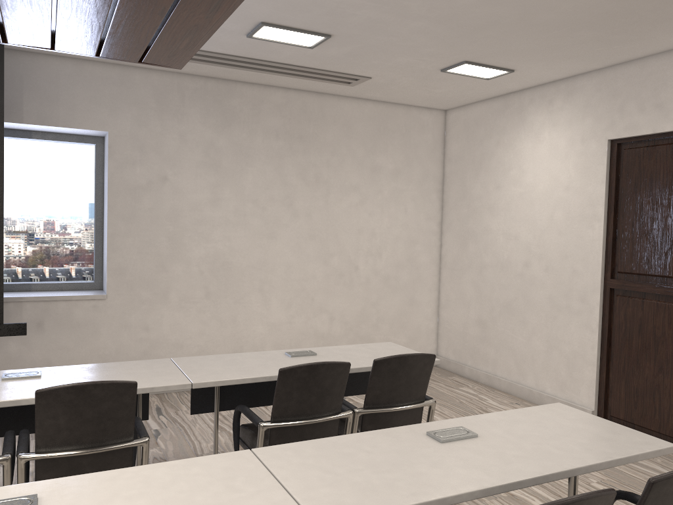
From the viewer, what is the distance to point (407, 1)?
348 cm

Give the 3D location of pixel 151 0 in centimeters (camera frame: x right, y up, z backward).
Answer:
(-74, 101, -234)

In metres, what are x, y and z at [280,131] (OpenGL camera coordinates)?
(-0.56, 1.19, -5.76)

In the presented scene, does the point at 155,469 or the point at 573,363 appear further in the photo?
the point at 573,363

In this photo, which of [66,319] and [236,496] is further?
[66,319]

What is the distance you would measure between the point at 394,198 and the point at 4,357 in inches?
157

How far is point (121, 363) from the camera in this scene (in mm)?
3231

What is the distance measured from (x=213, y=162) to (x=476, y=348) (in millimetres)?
3284

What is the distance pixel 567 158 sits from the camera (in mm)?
5078

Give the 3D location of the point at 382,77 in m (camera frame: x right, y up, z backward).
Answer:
(0.41, 1.58, -5.27)

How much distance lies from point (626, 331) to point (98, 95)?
188 inches

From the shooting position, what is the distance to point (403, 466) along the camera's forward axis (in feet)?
6.40

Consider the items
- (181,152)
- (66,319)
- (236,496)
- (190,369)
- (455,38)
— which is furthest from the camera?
(181,152)

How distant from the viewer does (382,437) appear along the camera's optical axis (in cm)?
221

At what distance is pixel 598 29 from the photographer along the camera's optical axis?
152 inches

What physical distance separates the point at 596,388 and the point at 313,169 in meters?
3.29

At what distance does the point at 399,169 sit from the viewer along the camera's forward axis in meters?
6.40

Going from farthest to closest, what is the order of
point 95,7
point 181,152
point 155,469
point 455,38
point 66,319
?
1. point 181,152
2. point 66,319
3. point 455,38
4. point 95,7
5. point 155,469

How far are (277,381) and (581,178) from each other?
3.48 meters

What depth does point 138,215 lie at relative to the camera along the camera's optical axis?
5205 mm

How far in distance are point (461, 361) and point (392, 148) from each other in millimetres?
2435

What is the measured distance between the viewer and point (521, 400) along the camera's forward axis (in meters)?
5.47

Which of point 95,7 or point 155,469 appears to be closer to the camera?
point 155,469
